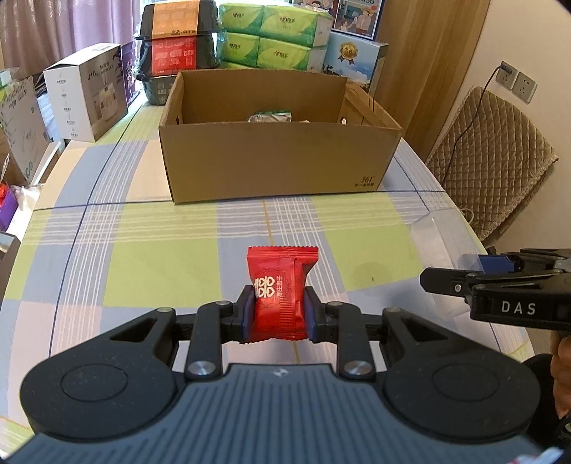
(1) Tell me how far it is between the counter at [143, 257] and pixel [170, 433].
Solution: About 31.1 cm.
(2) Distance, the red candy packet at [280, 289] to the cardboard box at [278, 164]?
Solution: Around 24.1 cm, point to point.
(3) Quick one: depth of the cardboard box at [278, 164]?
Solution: Around 35.5 cm.
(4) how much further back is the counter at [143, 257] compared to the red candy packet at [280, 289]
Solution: Just about 16.2 cm.
